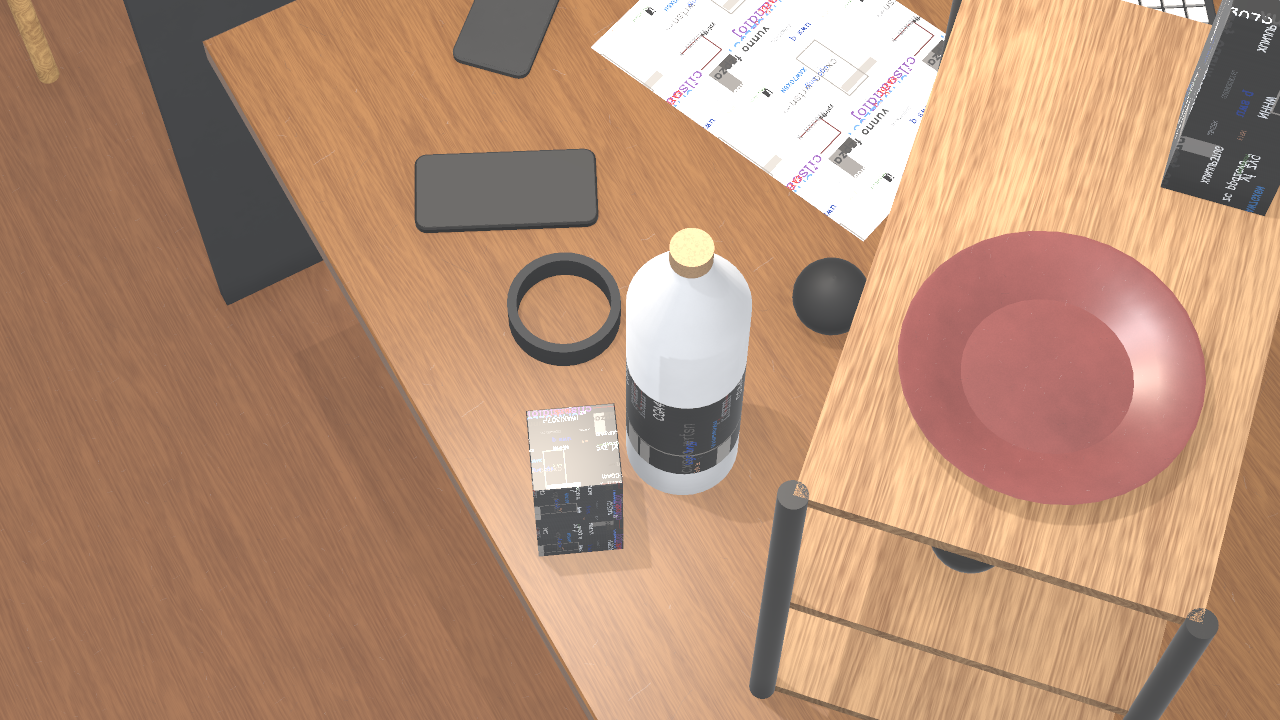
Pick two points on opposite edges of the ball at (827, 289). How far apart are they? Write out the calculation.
Actual size ≈ 6.1 cm
Edge pixels: (814, 331), (838, 258)
Apparent size = √((838 - 814)² + (331 - 258)²) = 77 px
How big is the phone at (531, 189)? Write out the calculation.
Actual size ≈ 15.0 cm
Edge pixels: (415, 194), (596, 187)
Apparent size = √((596 - 415)² + (194 - 187)²) = 181 px
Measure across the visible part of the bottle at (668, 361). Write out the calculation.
Actual size ≈ 8.5 cm
Edge pixels: (626, 361), (746, 361)
Apparent size = 746 - 626 = 120 px
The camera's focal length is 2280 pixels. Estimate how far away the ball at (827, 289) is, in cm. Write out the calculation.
Depth = focal length · actual size / apparent size = 2280 · 6.1 / 77 = 180.6 cm
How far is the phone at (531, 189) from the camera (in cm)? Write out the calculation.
Depth = focal length · actual size / apparent size = 2280 · 15.0 / 181 = 189.0 cm
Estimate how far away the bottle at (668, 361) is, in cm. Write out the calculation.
Depth = focal length · actual size / apparent size = 2280 · 8.5 / 120 = 161.5 cm
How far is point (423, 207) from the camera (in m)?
1.878
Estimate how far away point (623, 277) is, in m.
1.859
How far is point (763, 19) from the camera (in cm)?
197.5
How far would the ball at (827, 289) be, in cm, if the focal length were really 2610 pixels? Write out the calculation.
Depth = focal length · actual size / apparent size = 2610 · 6.1 / 77 = 206.8 cm
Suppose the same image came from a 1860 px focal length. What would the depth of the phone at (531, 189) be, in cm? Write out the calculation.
Depth = focal length · actual size / apparent size = 1860 · 15.0 / 181 = 154.1 cm
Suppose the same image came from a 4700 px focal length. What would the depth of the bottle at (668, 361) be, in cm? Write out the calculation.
Depth = focal length · actual size / apparent size = 4700 · 8.5 / 120 = 332.9 cm
